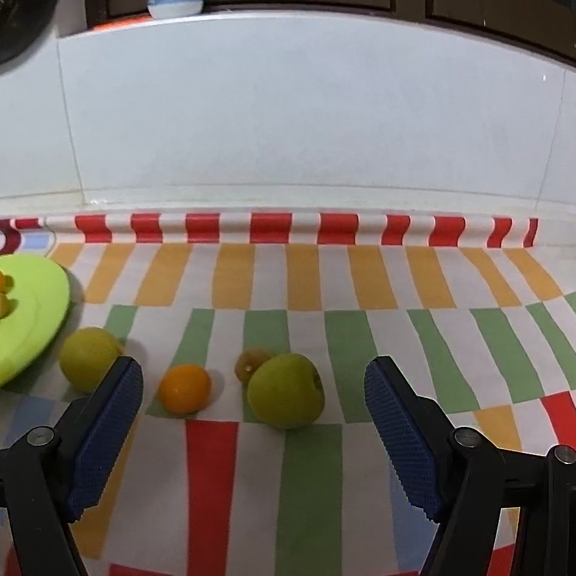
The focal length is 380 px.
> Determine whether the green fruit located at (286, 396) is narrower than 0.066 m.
yes
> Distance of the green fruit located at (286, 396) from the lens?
0.211 m
